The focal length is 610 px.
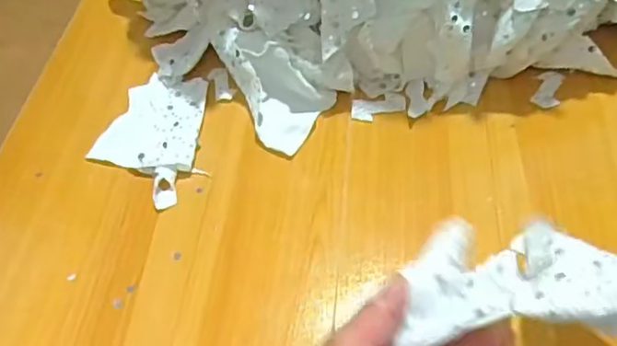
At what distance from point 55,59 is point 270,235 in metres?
0.289

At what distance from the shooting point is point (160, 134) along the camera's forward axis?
49.9cm

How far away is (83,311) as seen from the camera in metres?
0.416

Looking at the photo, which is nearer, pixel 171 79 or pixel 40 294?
pixel 40 294

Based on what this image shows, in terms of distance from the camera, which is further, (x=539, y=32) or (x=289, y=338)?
(x=539, y=32)

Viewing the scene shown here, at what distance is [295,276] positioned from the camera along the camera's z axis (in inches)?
16.56

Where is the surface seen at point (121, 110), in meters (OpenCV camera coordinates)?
(-0.162, -0.054, 0.530)

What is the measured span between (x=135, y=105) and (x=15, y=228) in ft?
0.465

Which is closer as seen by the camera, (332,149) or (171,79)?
(332,149)

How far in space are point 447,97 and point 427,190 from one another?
0.298 feet

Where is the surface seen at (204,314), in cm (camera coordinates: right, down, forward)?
(-7.0, 9.5, 41.0)

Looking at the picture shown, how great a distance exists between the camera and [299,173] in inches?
18.74

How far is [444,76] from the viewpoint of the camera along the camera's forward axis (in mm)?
493

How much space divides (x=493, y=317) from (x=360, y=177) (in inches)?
6.94

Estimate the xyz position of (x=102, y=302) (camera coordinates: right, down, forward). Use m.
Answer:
(-0.141, 0.089, 0.420)

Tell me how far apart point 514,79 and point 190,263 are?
0.305 meters

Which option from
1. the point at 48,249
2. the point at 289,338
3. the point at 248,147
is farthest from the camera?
the point at 248,147

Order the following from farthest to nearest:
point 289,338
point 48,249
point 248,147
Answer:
point 248,147 → point 48,249 → point 289,338

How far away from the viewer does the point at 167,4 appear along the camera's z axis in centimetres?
57.1

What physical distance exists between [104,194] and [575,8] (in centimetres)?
38.4

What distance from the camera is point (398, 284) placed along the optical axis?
1.096ft

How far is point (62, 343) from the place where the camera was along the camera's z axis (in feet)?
1.319

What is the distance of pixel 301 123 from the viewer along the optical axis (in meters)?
0.505
